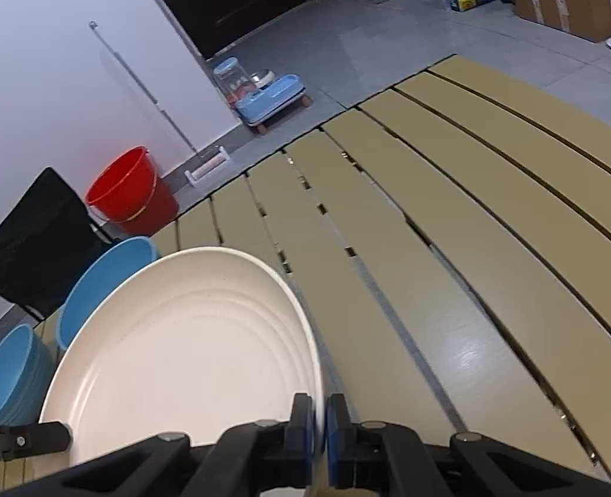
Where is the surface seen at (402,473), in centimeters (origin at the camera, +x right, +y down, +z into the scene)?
(1.8, 4.0, 7.1)

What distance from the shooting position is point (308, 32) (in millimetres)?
2805

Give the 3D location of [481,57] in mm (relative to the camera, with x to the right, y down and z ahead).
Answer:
(694, -791, 1554)

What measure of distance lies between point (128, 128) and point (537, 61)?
1.634 metres

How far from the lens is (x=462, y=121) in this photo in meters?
0.441

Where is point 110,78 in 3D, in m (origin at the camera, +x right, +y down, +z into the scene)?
(-0.776, -0.700, 1.550)

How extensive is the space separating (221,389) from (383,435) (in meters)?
0.102

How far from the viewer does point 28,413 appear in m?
0.416

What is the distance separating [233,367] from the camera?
7.07 inches

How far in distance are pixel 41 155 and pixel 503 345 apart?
191.6 centimetres

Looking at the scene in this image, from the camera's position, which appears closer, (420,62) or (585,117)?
(585,117)

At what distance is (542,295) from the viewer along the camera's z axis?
0.268 m

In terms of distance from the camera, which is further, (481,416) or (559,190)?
(559,190)

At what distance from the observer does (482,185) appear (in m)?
0.365

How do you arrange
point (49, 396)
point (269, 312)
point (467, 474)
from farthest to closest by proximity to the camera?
1. point (49, 396)
2. point (269, 312)
3. point (467, 474)

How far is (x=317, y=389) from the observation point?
0.134 metres

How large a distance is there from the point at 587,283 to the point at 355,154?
11.82 inches

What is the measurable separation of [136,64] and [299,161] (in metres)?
1.370

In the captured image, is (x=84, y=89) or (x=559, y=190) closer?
(x=559, y=190)

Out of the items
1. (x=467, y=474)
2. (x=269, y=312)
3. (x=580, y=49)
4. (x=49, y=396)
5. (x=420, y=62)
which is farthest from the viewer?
(x=420, y=62)

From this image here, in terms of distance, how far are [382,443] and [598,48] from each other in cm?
181.2

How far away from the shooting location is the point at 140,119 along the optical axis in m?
1.690

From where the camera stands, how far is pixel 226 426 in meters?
0.166
